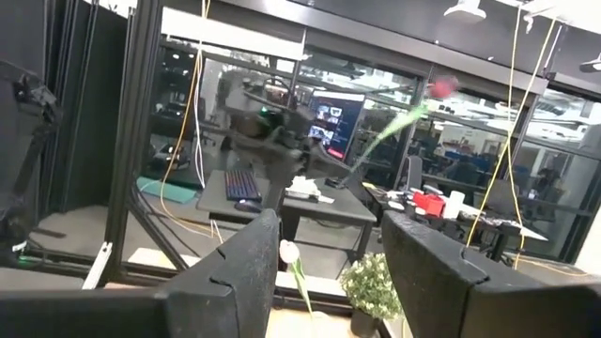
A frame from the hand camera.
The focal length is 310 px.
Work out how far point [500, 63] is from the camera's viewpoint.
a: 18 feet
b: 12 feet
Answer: b
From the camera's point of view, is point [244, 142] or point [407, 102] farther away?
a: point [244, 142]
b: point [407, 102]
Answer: b
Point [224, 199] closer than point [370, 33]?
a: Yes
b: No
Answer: a
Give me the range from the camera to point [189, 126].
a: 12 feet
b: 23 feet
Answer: a
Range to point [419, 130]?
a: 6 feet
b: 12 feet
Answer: b
